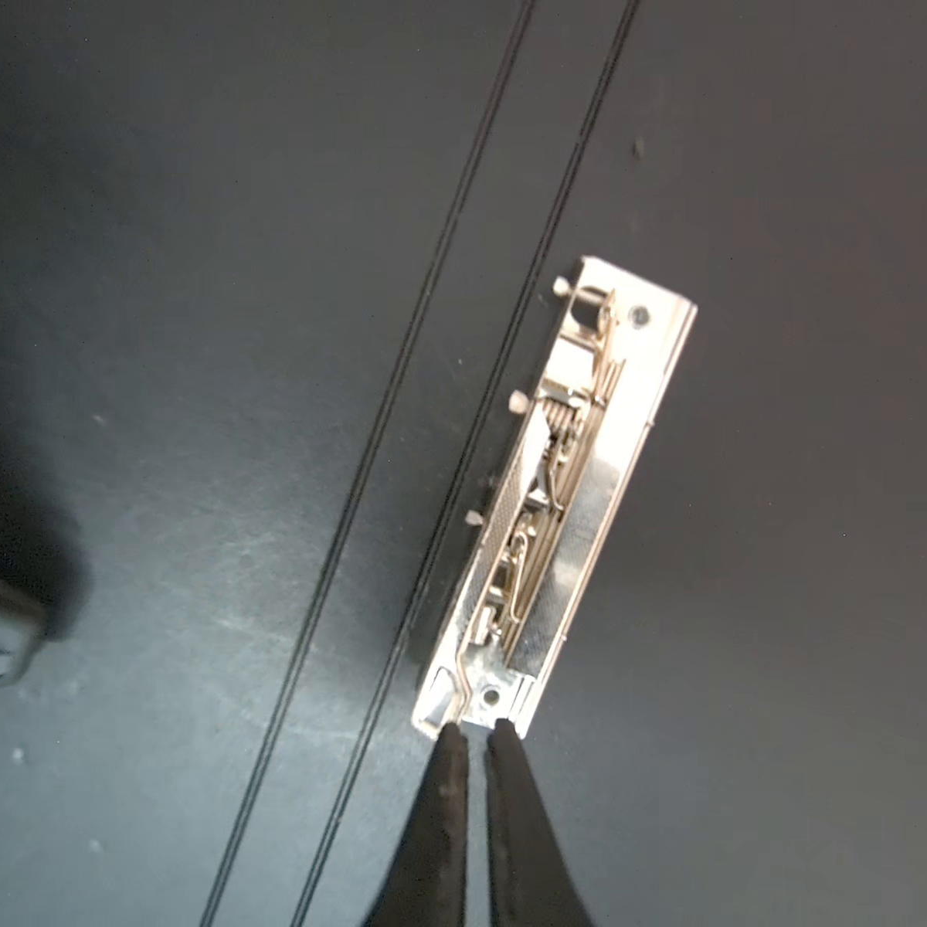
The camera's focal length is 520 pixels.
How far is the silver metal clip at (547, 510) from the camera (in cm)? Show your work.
Physical size ≈ 2.6 cm
Edge pixels: (497, 490), (605, 533)
Apparent size = √((605 − 497)² + (533 − 490)²) = 116 px
Depth = focal length × physical size ÷ apparent size = 520 × 2.6 ÷ 116 = 11.7 cm
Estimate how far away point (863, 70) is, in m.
0.111
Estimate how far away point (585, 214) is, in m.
0.109
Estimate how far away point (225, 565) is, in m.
0.112
